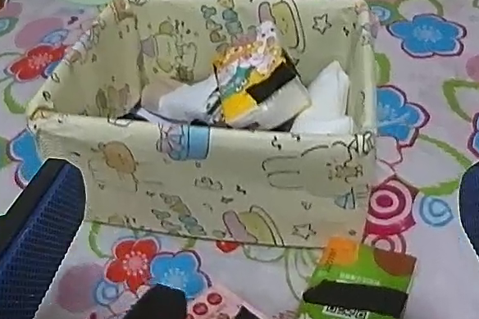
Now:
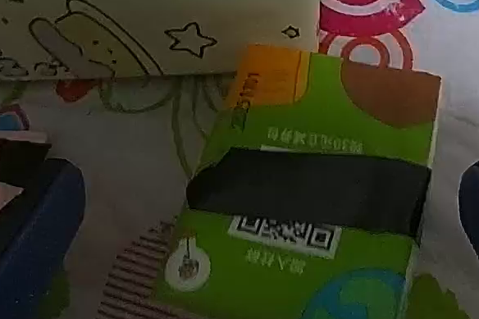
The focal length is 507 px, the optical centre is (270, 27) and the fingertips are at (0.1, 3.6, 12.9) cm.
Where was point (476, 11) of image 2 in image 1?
[442, 226]
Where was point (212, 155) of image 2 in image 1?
[314, 283]
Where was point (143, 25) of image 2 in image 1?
[285, 222]
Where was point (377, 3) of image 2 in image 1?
[391, 219]
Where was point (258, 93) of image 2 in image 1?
[336, 258]
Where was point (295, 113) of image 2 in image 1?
[352, 267]
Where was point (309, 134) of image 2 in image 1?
[357, 276]
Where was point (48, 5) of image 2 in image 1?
[240, 206]
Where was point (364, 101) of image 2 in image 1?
[382, 265]
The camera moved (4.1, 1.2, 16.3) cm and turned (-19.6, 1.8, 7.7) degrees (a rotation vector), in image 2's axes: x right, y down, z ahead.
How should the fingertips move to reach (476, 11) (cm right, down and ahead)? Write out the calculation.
In image 1: (442, 226)
Lens distortion: too large to triangulate
Depth by eye: about 16.2 cm
Right of the camera: about 7.0 cm
Down from the camera: about -0.6 cm
Offset = (right, down, depth) - fingertips = (7.0, -0.6, 16.2) - (0.1, 3.6, 12.9) = (6.9, -4.2, 3.3) cm
Would the fingertips close on that exact spot? no
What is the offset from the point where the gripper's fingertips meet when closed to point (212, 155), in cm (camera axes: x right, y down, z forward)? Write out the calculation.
In image 1: (314, 283)
Lens distortion: too large to triangulate
Depth by eye: about 11.7 cm
Right of the camera = (x - centre x) * depth / focal length = (212 - 270) * 11.7 / 507 = -1.3 cm
Down from the camera = (y - centre y) * depth / focal length = (155 - 27) * 11.7 / 507 = 3.0 cm
Offset = (right, down, depth) - fingertips = (-1.3, 3.0, 11.7) - (0.1, 3.6, 12.9) = (-1.4, -0.6, -1.2) cm
Would the fingertips close on that exact spot? yes
